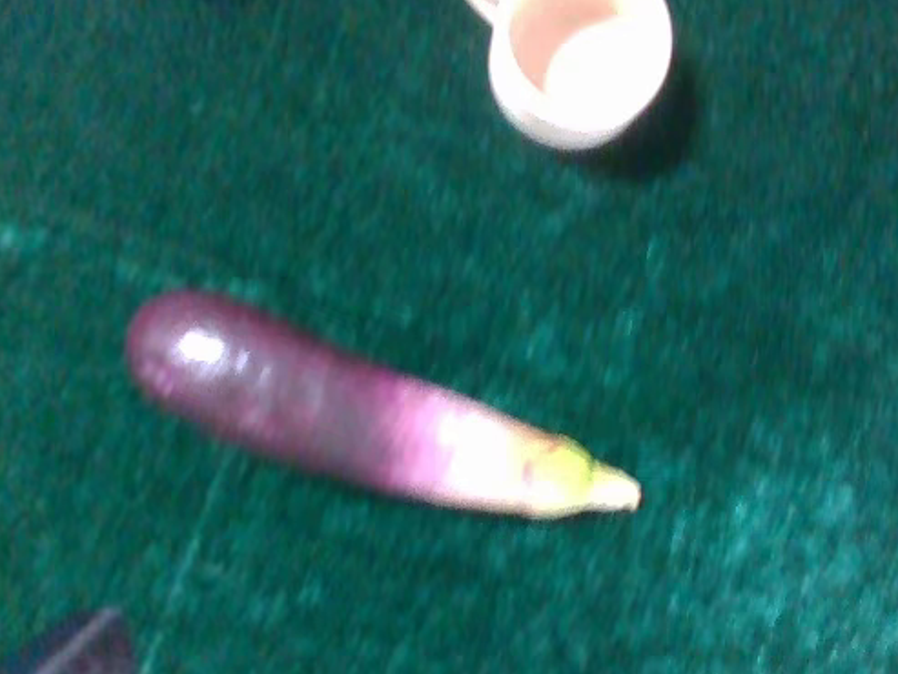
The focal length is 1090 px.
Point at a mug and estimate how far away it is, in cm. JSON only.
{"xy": [580, 46], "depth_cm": 38.6}
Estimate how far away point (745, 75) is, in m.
0.40
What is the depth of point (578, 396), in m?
0.39
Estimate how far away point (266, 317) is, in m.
0.35
